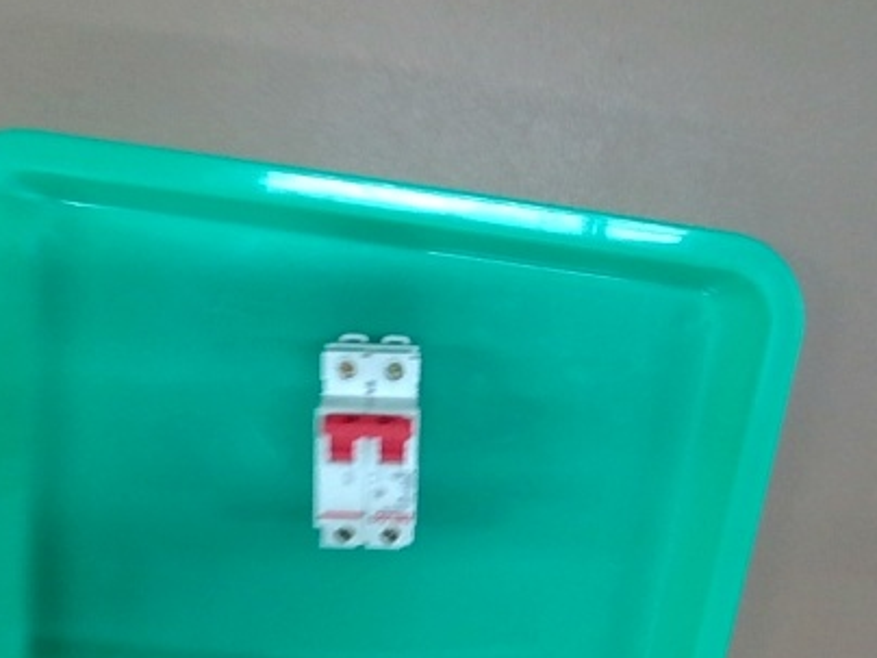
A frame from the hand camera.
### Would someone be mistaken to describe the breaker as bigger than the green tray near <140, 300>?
Yes.

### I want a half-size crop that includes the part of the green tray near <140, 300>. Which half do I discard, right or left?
Right.

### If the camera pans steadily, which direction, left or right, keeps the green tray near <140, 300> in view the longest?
Left.

